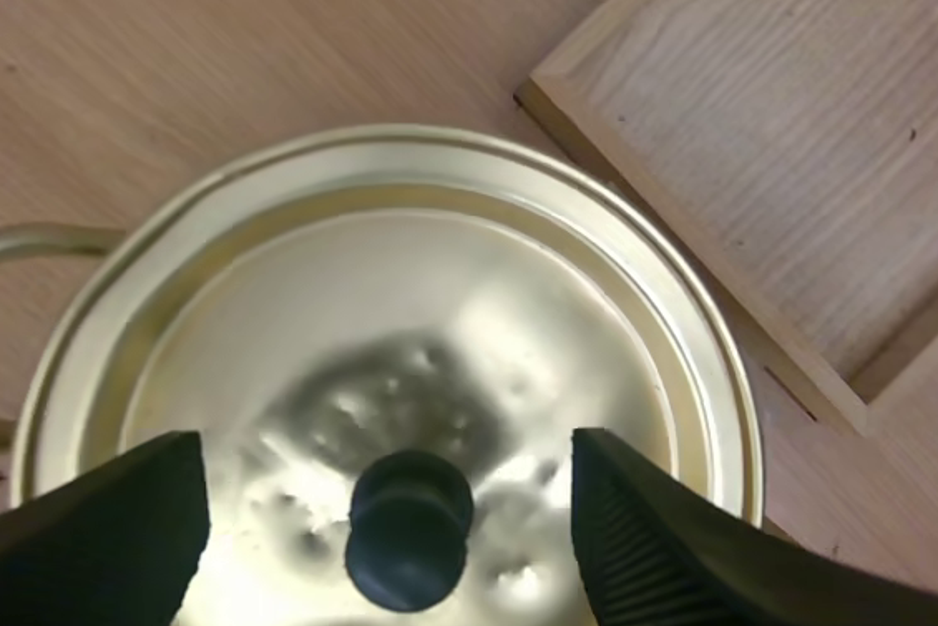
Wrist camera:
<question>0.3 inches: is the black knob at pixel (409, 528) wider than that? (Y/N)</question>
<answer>Y</answer>
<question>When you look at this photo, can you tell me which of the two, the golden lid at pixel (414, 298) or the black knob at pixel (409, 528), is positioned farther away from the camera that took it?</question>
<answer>the golden lid</answer>
